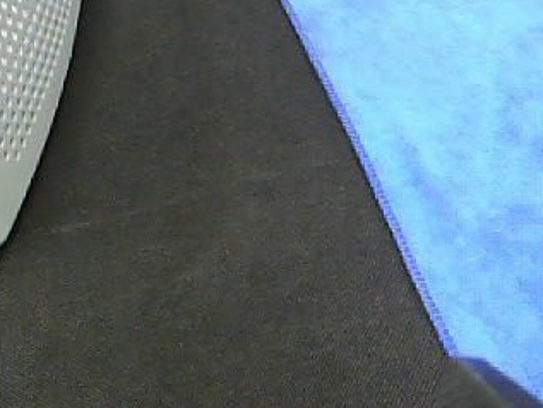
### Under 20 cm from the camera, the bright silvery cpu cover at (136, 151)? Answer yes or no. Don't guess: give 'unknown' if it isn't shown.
unknown

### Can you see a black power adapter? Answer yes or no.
no

